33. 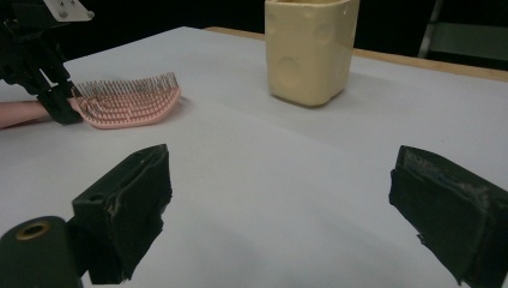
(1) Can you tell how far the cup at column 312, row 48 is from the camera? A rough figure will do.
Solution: approximately 0.26m
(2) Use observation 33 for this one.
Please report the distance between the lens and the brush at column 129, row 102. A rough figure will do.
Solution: approximately 0.31m
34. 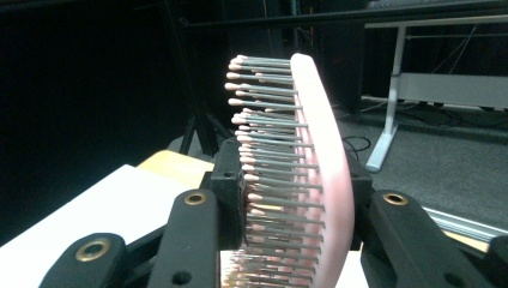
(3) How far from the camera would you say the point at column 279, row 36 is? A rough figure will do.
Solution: approximately 1.34m
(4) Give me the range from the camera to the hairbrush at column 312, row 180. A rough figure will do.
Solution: approximately 0.07m
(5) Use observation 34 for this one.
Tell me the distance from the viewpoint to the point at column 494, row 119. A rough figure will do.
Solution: approximately 1.53m
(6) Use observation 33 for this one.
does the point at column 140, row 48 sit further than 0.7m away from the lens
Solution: no
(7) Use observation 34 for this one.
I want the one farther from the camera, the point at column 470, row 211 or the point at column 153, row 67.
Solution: the point at column 153, row 67
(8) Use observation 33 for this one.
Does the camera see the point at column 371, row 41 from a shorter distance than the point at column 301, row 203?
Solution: no
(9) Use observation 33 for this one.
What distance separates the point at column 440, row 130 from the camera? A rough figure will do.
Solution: approximately 0.25m
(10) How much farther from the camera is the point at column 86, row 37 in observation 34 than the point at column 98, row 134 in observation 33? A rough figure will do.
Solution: 0.76m
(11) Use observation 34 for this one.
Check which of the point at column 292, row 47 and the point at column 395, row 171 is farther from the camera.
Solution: the point at column 292, row 47
